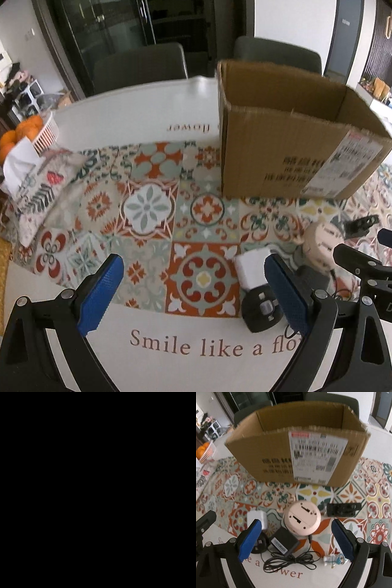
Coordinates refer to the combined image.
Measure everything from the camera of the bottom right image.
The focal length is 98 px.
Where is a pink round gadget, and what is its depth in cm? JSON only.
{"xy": [303, 519], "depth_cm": 17.5}
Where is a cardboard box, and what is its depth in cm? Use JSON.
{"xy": [295, 448], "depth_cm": 12.9}
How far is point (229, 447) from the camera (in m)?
0.134
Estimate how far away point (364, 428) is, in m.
0.086
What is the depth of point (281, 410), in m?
0.178
